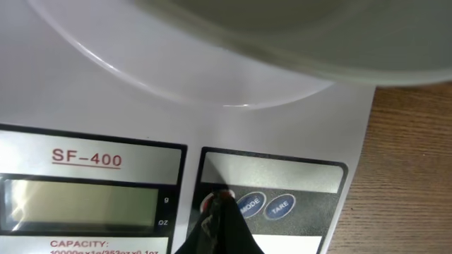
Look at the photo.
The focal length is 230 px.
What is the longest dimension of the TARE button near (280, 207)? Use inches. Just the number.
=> 0.6
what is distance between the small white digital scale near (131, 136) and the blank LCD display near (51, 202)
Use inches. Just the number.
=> 1.5
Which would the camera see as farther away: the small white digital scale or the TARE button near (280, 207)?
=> TARE button
